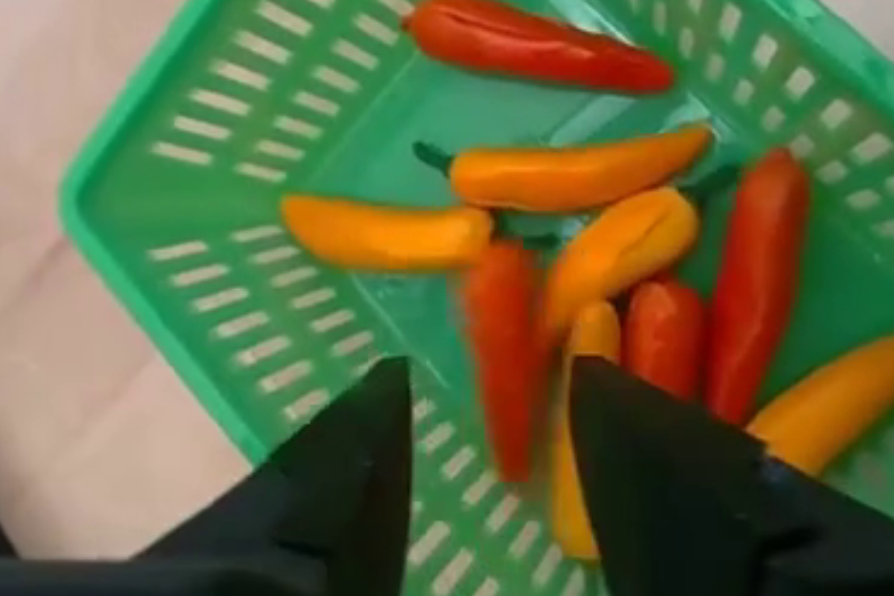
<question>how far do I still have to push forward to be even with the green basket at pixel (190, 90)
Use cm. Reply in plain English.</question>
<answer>The green basket at pixel (190, 90) is 5.2 centimetres ahead.</answer>
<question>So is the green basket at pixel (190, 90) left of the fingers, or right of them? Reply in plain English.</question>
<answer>Left.</answer>
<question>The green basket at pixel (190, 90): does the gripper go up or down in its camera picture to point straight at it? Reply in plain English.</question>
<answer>Move up in the image.</answer>
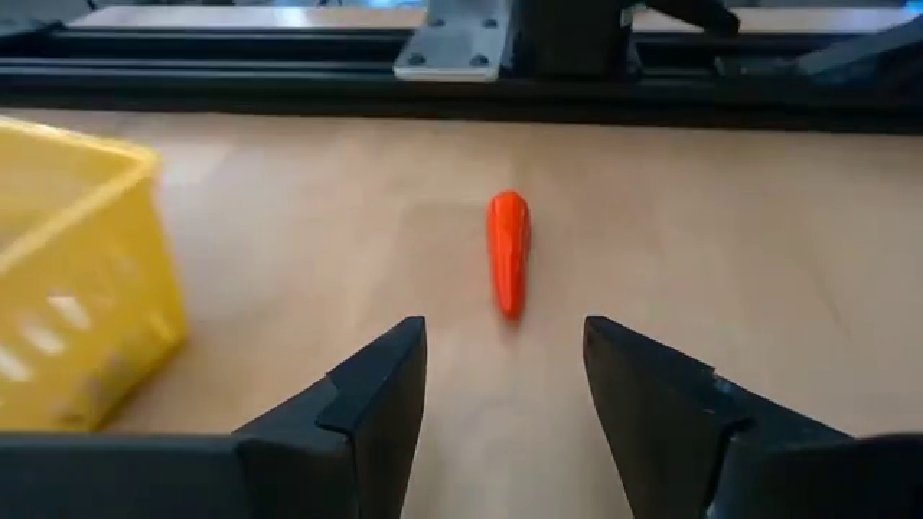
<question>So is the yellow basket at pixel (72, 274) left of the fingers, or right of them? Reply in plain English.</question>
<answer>Left.</answer>
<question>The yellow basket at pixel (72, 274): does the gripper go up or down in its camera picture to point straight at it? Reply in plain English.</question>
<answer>Move up in the image.</answer>
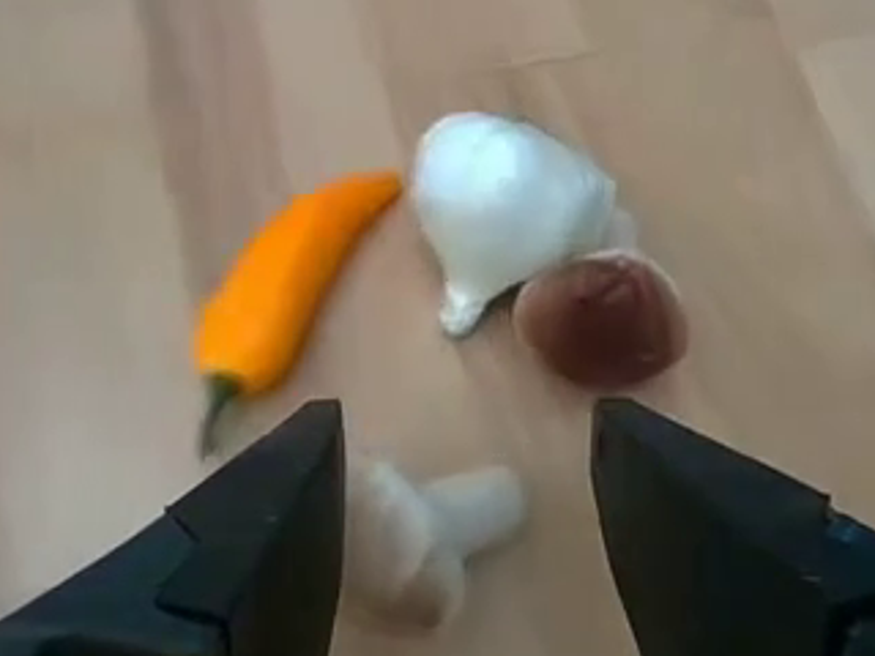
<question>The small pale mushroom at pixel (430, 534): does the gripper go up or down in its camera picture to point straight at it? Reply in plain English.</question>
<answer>Move down in the image.</answer>
